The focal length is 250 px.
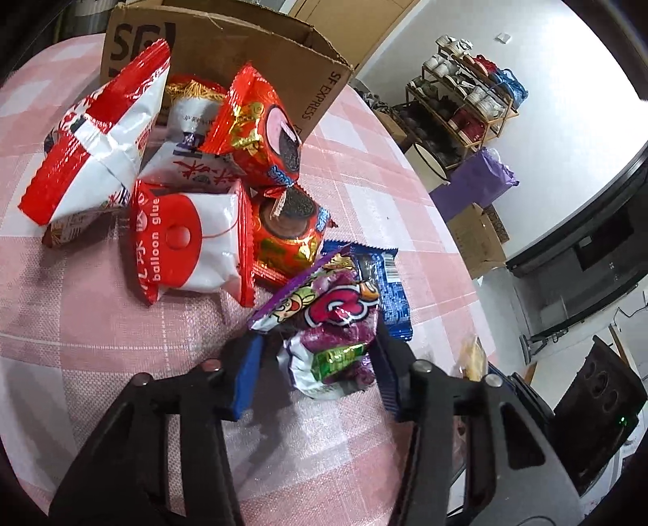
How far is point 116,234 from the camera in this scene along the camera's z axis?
0.128m

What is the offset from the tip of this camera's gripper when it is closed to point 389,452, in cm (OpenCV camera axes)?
(5.7, 12.2, 1.5)

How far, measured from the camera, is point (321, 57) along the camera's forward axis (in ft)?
0.508

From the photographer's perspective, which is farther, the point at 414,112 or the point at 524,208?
the point at 414,112

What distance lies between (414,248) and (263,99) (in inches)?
9.85

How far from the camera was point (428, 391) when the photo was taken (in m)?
0.062

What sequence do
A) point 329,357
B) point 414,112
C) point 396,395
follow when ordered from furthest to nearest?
point 414,112
point 329,357
point 396,395

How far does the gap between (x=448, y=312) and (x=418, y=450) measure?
0.269m

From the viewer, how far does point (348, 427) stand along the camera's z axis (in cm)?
14.5

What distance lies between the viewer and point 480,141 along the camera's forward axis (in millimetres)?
1558

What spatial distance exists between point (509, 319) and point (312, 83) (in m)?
2.894

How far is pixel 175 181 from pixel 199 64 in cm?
10.9

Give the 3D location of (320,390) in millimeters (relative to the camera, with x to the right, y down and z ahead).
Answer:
(1, 62, 102)

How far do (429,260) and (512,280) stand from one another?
10.202 ft

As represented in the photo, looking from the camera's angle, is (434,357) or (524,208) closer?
(434,357)

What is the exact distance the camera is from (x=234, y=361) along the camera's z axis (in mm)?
81

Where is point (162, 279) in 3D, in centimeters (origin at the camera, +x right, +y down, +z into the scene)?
(-8.0, 1.3, 11.1)

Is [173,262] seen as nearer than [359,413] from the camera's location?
Yes

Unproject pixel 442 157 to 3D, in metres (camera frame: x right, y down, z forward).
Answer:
(1.060, -0.832, 1.820)

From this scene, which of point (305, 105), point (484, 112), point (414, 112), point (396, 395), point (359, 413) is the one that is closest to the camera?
point (396, 395)

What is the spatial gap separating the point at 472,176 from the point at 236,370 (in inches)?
76.73

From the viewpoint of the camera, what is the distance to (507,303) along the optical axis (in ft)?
7.127

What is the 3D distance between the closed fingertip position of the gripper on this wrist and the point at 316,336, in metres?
0.025

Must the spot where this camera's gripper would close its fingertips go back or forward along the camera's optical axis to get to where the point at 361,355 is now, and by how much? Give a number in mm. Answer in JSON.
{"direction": "back", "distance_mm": 29}

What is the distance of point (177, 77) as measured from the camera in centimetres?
13.6

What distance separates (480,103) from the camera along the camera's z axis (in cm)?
134.5

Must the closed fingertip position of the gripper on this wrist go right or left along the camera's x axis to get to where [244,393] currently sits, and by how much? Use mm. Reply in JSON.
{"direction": "left", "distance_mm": 24}
